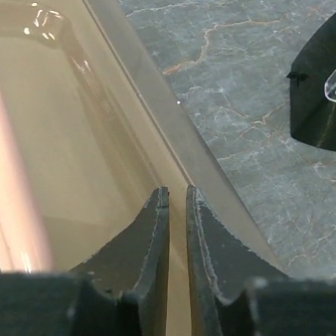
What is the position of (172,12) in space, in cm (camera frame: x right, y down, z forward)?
(0.5, -16.8, 45.5)

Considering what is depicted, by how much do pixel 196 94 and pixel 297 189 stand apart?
0.132 metres

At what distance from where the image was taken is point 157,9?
45.4 cm

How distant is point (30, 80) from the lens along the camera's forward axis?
0.232 m

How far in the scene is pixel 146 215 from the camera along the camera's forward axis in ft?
0.380

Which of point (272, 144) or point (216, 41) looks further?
point (216, 41)

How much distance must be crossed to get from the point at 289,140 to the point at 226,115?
0.066 meters

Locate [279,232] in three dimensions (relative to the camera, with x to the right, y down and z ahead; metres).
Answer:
(0.097, 0.056, 0.371)

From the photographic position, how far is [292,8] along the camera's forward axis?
1.565ft

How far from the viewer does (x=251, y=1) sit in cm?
47.4

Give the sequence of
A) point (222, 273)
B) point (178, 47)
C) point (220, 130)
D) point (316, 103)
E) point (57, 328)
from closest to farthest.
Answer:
point (57, 328) → point (222, 273) → point (316, 103) → point (220, 130) → point (178, 47)

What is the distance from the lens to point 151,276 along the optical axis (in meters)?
0.077

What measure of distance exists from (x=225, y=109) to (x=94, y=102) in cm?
20.3

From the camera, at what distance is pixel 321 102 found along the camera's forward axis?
1.195ft

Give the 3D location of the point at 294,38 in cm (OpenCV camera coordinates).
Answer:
(13.8, -14.2, 46.0)

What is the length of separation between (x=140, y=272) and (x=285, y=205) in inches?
12.70

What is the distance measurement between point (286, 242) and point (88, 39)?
0.240 m

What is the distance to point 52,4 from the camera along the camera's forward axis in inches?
9.36

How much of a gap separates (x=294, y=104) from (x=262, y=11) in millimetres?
126

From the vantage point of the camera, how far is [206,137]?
1.308 feet

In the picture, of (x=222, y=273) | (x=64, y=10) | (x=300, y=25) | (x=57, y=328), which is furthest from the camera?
(x=300, y=25)

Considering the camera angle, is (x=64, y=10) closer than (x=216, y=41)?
Yes
